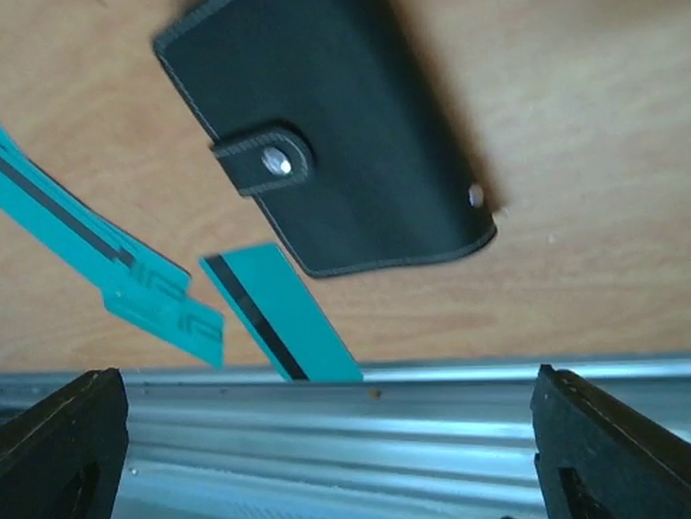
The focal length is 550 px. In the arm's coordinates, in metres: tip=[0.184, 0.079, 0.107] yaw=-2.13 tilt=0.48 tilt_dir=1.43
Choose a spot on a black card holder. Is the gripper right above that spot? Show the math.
Black card holder: pixel (294, 67)
Where the gripper would land: (460, 157)
Error right in the image: about -0.049 m
Error up in the image: about 0.022 m
Image right, in the arm's axes = (cos(yaw), sin(yaw)) = (cos(-2.13), sin(-2.13)) = (-0.531, -0.848)
Image up, in the arm's axes = (-sin(yaw), cos(yaw)) = (0.848, -0.531)
Move = error right * image right + error up * image up = -0.049 * (-0.531, -0.848) + 0.022 * (0.848, -0.531) = (0.045, 0.030) m
New position = tip + move = (0.184, 0.079) + (0.045, 0.030) = (0.229, 0.109) m
Distance to move = sqrt(0.045^2 + 0.030^2) = 0.054 m
Lined up (within 0.02 m)? 0.054 >= 0.02, so no
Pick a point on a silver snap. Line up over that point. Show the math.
Silver snap: pixel (278, 164)
Where the gripper would land: (460, 157)
Error right in the image: about -0.055 m
Error up in the image: about -0.012 m
Image right, in the arm's axes = (cos(yaw), sin(yaw)) = (cos(-2.13), sin(-2.13)) = (-0.531, -0.848)
Image up, in the arm's axes = (-sin(yaw), cos(yaw)) = (0.848, -0.531)
Move = error right * image right + error up * image up = -0.055 * (-0.531, -0.848) + (-0.012) * (0.848, -0.531) = (0.019, 0.053) m
New position = tip + move = (0.184, 0.079) + (0.019, 0.053) = (0.203, 0.132) m
Distance to move = sqrt(0.019^2 + 0.053^2) = 0.056 m
Lined up to begin with (within 0.02 m)? 0.056 >= 0.02, so no
